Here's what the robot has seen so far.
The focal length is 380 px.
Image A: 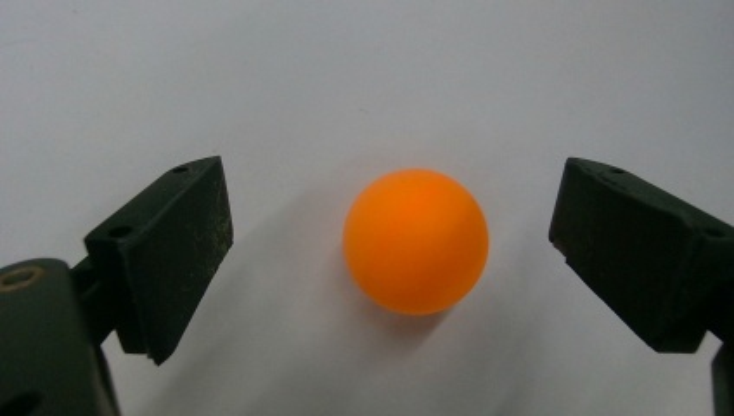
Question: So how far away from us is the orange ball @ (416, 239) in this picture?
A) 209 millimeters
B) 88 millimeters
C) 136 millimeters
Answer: B

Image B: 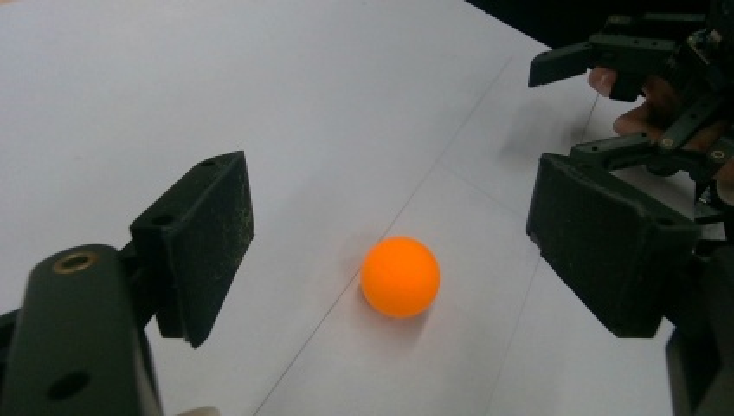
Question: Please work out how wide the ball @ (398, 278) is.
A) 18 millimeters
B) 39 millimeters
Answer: B

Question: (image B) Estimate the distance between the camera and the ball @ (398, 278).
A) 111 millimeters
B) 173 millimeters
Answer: B

